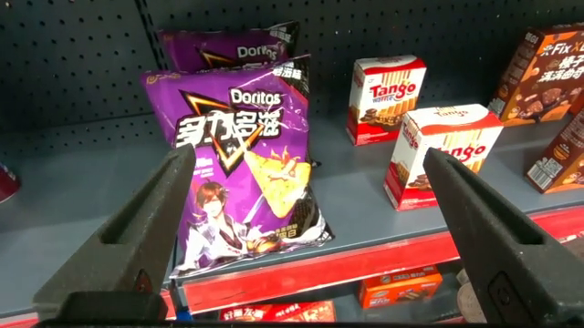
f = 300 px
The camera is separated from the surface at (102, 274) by 6.7 centimeters.
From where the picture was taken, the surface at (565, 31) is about 43.6 centimeters away.
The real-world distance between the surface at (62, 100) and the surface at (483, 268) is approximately 59.6 centimeters.
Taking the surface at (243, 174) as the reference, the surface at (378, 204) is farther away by 10.6 centimeters.
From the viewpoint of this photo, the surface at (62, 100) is 48.1 centimeters away.
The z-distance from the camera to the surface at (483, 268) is 8.8 centimeters.
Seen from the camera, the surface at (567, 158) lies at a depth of 38.8 centimeters.
